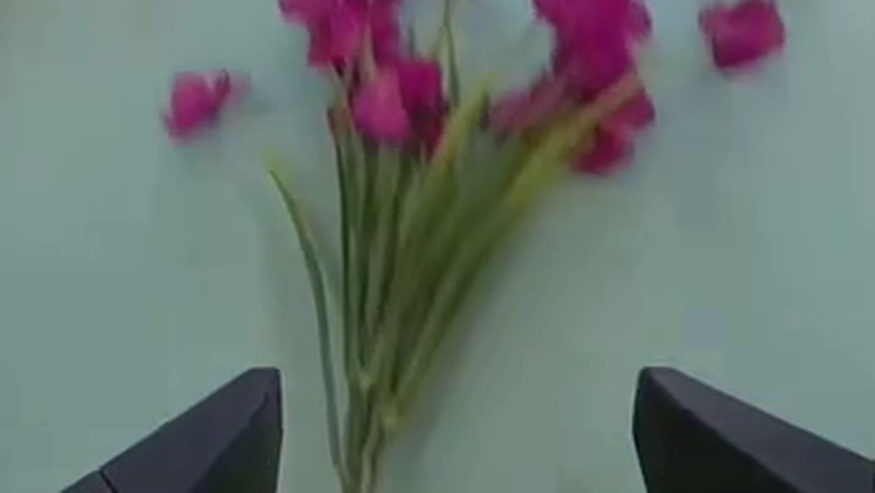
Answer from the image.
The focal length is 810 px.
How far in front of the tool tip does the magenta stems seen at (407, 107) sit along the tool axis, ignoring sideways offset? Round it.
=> 18 cm
